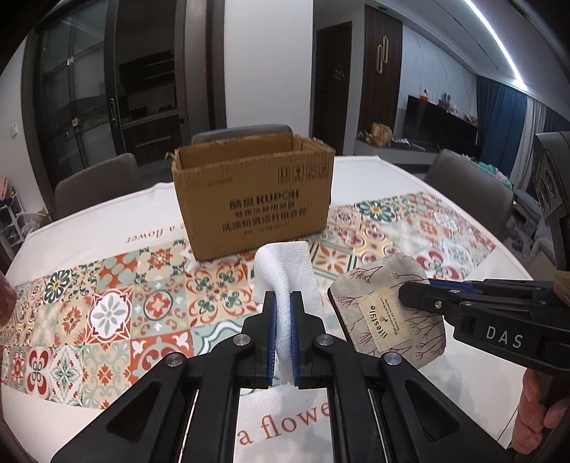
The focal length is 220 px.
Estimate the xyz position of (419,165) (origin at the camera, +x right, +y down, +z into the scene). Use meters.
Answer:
(1.973, -1.105, 2.581)

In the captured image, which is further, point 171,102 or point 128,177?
point 171,102

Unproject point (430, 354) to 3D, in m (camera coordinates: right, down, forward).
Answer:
(0.111, 0.084, 0.121)

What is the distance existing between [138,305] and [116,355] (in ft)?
0.288

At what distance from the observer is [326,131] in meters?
3.094

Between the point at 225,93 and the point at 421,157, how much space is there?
2.732m

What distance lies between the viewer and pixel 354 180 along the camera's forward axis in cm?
58.7

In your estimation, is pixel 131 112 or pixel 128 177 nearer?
pixel 128 177

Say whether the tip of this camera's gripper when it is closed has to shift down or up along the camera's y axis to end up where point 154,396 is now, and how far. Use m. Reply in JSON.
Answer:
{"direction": "down", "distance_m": 0.016}

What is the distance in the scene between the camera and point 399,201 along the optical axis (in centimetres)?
50.3

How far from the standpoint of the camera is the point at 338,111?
2656 millimetres

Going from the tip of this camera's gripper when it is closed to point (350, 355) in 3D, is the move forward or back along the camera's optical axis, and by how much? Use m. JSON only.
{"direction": "back", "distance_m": 0.062}

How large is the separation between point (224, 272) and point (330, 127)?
3.304 meters

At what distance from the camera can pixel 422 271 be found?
0.460 feet

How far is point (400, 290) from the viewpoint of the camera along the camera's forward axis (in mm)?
143

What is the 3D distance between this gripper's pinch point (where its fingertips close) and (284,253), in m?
0.034

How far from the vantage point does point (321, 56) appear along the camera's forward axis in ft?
8.200

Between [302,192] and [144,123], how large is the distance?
3316 mm

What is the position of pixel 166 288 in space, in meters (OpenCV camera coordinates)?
(-0.172, 0.069, 0.290)

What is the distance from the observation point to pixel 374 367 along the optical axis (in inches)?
2.58

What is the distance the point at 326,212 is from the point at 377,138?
2453mm

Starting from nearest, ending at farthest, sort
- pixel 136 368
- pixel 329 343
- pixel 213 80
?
pixel 329 343, pixel 136 368, pixel 213 80

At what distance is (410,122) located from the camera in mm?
2392

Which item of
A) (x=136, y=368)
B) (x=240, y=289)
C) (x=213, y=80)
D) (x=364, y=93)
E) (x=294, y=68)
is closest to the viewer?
(x=136, y=368)

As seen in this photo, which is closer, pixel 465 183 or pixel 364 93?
pixel 465 183

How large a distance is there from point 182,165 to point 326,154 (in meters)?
0.251

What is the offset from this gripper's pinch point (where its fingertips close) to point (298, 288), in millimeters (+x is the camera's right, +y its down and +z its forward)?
(11, -5, 9)
